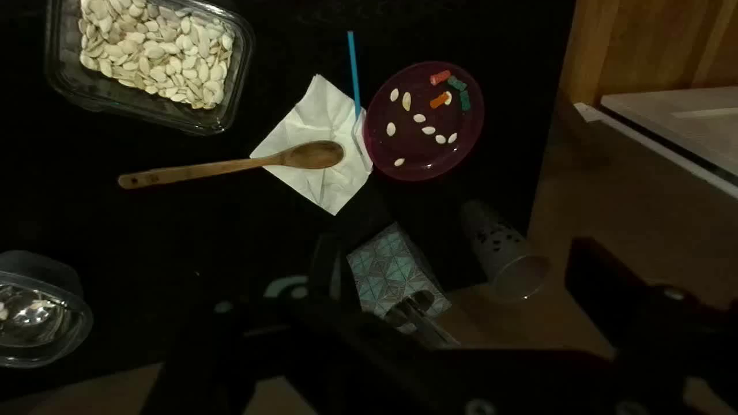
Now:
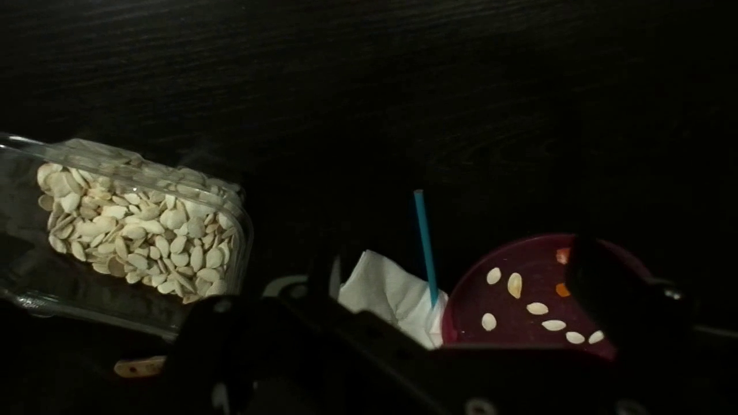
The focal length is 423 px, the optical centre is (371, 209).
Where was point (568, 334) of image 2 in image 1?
[437, 137]
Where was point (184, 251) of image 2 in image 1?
[194, 67]
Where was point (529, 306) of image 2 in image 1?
[414, 117]
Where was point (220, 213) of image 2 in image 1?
[223, 37]
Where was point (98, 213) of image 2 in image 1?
[121, 38]
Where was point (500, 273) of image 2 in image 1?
[398, 92]
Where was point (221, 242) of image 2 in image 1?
[221, 61]
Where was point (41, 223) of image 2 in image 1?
[71, 44]
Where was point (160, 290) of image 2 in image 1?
[173, 100]
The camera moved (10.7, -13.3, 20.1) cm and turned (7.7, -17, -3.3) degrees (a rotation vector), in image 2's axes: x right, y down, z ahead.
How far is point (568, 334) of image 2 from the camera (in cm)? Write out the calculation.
Match in image 1: (437, 137)
Lens distortion: small
With the camera's turn undone = (437, 137) rotated by (-7.7, 17, 3.3) degrees = (577, 199)
Parallax in y = 199 - 334 = -135 px
Pixels from centre = 199 - 209 = -10 px
Depth = (focal length * move down - pixels from centre * move ahead) / parallax = (423 * (-13.3) - (-10) * 20.1) / (-135) = (-5625.9 - (-201)) / (-135) = -5424.9 / (-135) = 40.2 cm
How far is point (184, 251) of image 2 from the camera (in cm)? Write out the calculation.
Match in image 1: (194, 67)
Lens distortion: small
With the camera's turn undone = (194, 67) rotated by (-7.7, 17, 3.3) degrees = (338, 130)
Parallax in x = 338 - 184 = 154 px
Pixels from centre = 338 - 371 = -33 px
Depth = (focal length * move right - pixels from centre * move ahead) / parallax = (423 * 10.7 - (-33) * 20.1) / 154 = (4526.1 - (-663.3)) / 154 = 5189.4 / 154 = 33.7 cm
